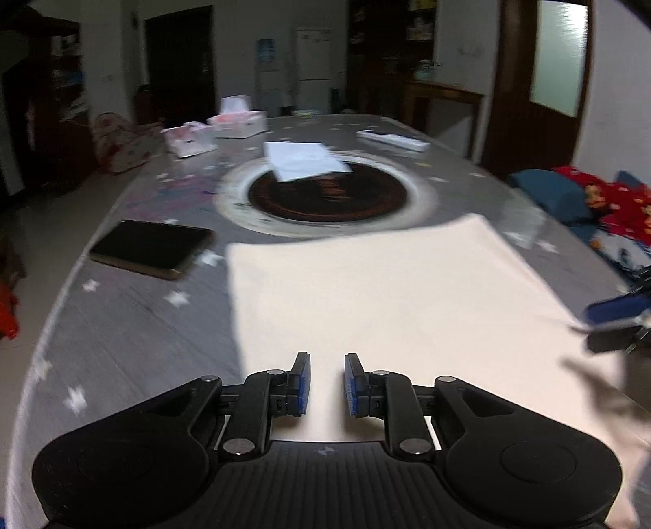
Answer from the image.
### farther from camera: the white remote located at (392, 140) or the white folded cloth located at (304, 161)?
white remote

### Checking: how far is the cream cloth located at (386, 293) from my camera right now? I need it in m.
0.236

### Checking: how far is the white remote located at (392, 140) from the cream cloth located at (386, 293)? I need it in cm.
48.9

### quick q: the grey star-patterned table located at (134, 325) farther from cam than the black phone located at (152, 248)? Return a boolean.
False

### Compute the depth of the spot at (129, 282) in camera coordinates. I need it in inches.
9.9

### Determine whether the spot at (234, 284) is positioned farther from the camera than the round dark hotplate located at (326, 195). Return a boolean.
False

